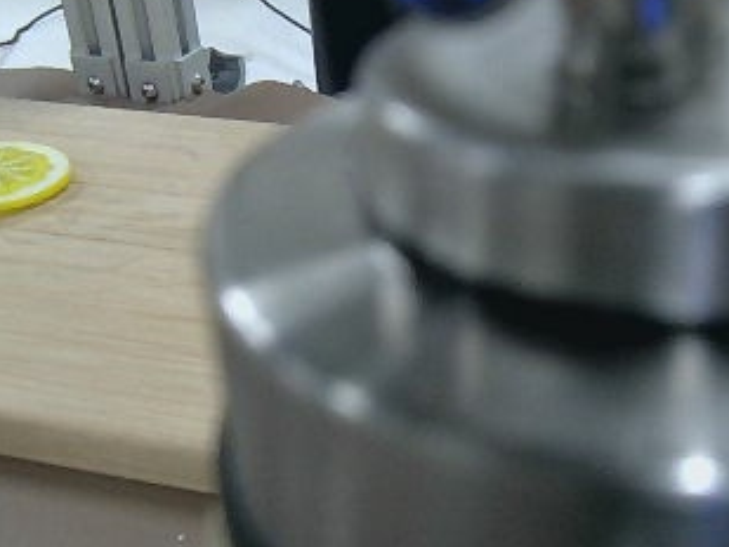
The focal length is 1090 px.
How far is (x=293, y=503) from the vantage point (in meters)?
0.27

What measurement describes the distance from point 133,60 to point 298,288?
0.32 meters

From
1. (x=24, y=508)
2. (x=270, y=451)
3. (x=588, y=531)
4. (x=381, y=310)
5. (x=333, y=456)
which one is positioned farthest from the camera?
(x=24, y=508)

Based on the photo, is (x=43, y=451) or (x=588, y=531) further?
(x=43, y=451)

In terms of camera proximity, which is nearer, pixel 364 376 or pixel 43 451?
pixel 364 376

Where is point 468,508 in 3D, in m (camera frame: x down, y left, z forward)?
(0.052, -0.023, 0.236)

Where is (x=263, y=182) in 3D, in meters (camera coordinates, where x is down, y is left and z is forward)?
(-0.034, 0.038, 0.426)

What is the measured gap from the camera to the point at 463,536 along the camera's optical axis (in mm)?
238

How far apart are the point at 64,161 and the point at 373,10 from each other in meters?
0.28

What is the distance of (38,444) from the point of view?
1.109ft

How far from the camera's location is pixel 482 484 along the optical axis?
9.29 inches

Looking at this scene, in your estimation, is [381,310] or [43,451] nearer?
[381,310]

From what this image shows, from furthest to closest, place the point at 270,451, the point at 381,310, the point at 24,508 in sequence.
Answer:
1. the point at 24,508
2. the point at 381,310
3. the point at 270,451

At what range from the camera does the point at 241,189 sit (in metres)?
0.43

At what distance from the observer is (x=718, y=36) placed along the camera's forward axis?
1.072ft

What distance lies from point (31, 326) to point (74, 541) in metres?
0.10

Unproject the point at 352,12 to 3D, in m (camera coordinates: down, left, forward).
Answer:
(-0.162, 0.006, 0.707)

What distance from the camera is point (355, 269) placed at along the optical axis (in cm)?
32.6

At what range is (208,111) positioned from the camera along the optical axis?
585mm

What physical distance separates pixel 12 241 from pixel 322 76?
0.34 meters

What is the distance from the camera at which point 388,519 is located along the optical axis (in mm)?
248

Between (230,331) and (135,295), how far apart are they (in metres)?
0.09

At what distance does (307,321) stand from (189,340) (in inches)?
3.12
